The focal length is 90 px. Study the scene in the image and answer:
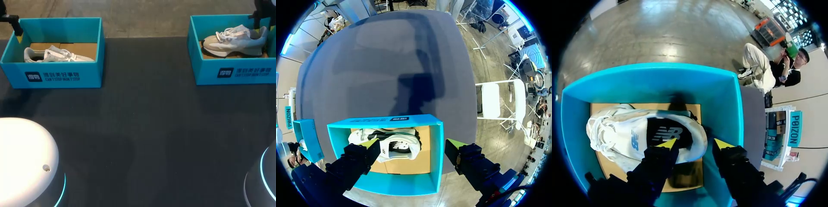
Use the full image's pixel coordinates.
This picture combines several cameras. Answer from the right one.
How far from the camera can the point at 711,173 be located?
165mm

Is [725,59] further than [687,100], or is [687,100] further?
[725,59]

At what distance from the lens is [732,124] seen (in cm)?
11.1

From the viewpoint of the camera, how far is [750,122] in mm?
290

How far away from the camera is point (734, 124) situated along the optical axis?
4.28 inches

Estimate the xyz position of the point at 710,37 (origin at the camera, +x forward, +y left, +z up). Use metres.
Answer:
(1.304, -0.274, 1.268)

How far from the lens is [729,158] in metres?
0.069

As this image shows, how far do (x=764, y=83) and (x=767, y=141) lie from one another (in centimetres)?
77.1

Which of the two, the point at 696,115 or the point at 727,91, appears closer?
the point at 727,91

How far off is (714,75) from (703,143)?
3.22 inches

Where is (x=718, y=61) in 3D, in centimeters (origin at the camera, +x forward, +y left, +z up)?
(125.0, -34.3, 69.6)

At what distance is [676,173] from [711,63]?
132.0cm

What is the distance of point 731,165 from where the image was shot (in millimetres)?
61

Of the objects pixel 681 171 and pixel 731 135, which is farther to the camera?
pixel 681 171

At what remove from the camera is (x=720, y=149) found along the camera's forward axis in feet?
0.280

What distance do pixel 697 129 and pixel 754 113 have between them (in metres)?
0.297

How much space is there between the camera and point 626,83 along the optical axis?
0.092 m
